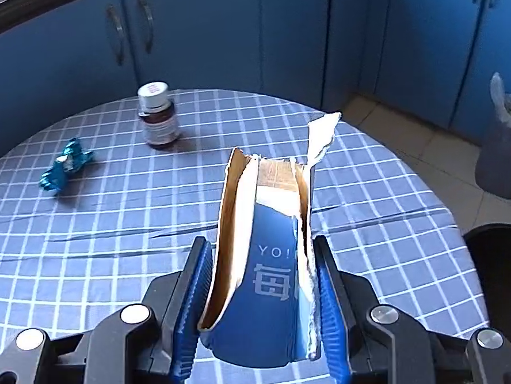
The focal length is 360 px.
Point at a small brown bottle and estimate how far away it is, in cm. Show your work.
Position in the image: (157, 107)
Edge pixels: (140, 119), (175, 110)
Size in pixels = √((175 - 140)² + (119 - 110)²) = 36 px
Actual size ≈ 4.0 cm
Distance from the camera = focal length · actual size / size in pixels = 360 · 4.0 / 36 = 40.0 cm
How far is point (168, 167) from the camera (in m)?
0.38
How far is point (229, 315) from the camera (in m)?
0.09
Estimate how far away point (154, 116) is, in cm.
37.3
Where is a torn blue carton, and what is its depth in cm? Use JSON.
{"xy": [259, 321], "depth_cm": 9.2}
